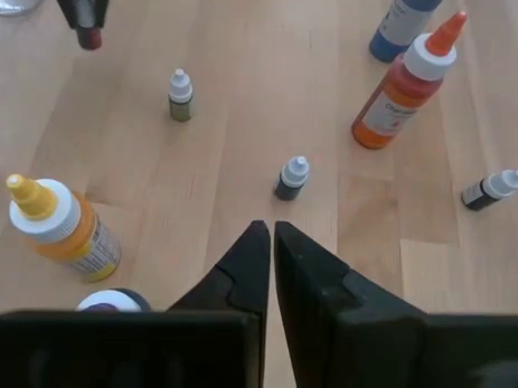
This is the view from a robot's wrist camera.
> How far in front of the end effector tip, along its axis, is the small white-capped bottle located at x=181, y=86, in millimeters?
Roughly 179mm.
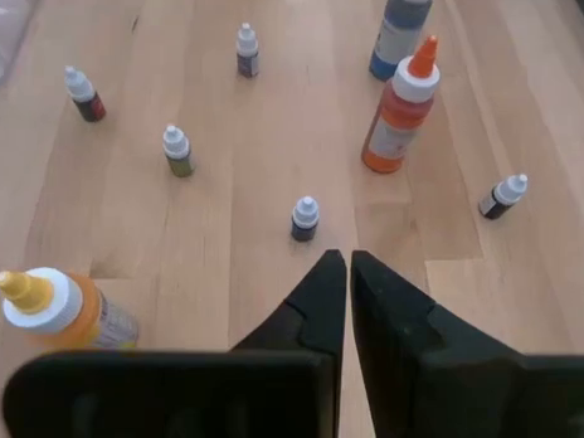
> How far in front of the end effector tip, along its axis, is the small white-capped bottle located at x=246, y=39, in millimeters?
Roughly 272mm.
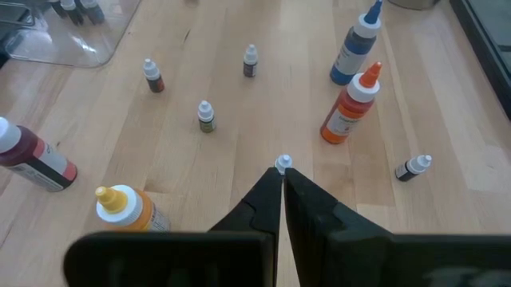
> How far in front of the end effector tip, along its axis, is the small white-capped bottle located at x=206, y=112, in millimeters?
Roughly 188mm.
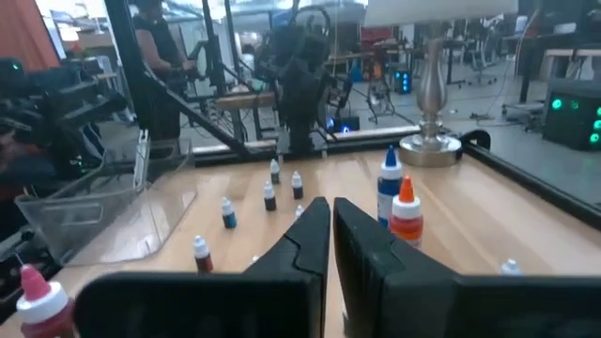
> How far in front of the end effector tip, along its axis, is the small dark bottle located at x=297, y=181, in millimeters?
Roughly 403mm.
